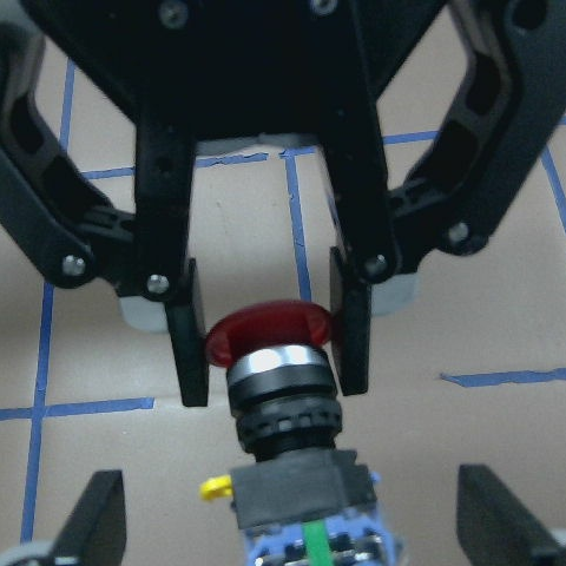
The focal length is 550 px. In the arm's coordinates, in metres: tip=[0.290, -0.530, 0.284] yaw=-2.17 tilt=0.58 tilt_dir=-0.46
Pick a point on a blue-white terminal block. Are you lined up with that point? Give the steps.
Blue-white terminal block: pixel (309, 537)
Going straight down, the gripper lands at: (286, 480)
Gap right in the image ≈ 0.005 m
Gap up in the image ≈ -0.017 m
Image right, in the arm's axes = (cos(yaw), sin(yaw)) = (cos(-2.17), sin(-2.17)) = (-0.564, -0.826)
Image up, in the arm's axes = (-sin(yaw), cos(yaw)) = (0.826, -0.564)
Move = gap right × image right + gap up × image up = 0.005 × (-0.564, -0.826) + (-0.017) × (0.826, -0.564) = (-0.017, 0.005) m
Goal = tip + move = (0.290, -0.530) + (-0.017, 0.005) = (0.273, -0.525) m
Distance to move = √((-0.017)² + 0.005²) = 0.018 m
Lined up (within 0.02 m)? 0.018 < 0.02, so yes
